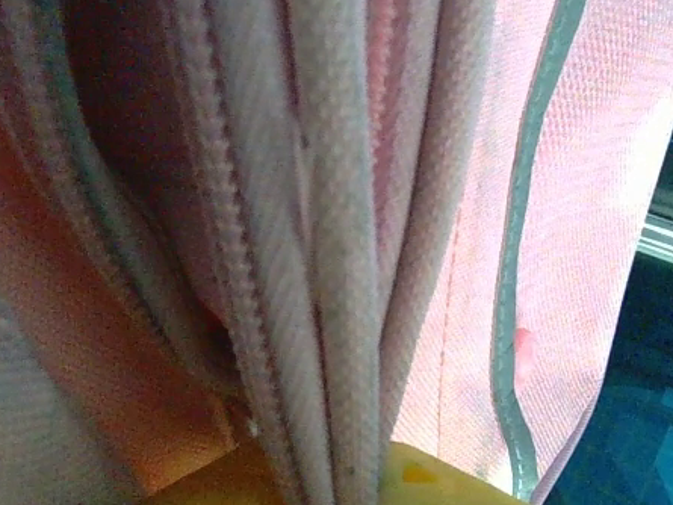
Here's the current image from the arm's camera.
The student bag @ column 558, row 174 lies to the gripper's right.
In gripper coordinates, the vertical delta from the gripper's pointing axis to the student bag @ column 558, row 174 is 0.03 m up.
